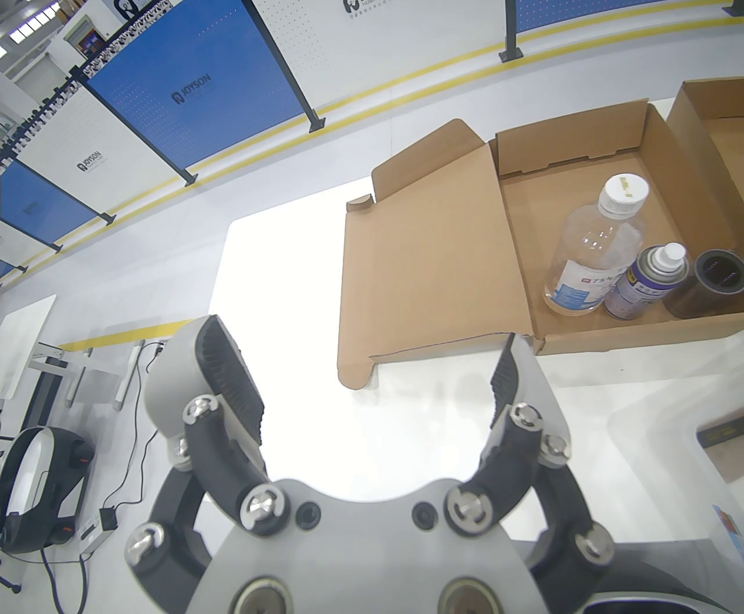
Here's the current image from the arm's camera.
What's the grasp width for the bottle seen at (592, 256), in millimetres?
62
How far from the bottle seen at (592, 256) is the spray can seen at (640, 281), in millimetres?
70
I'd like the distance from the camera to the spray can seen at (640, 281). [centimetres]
25.3
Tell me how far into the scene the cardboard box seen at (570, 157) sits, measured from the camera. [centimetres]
40.0
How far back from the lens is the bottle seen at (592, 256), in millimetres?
236
